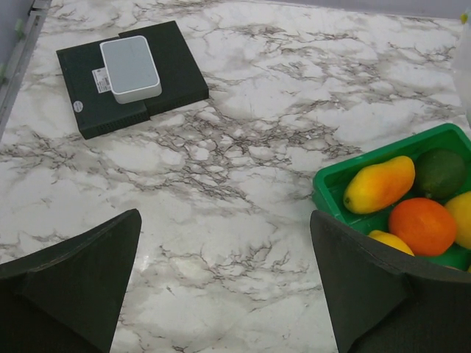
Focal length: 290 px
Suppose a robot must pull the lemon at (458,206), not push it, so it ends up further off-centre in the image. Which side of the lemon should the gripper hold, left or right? Right.
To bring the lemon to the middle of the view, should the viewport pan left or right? Right.
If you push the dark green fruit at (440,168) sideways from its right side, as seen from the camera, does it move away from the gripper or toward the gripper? Toward the gripper.
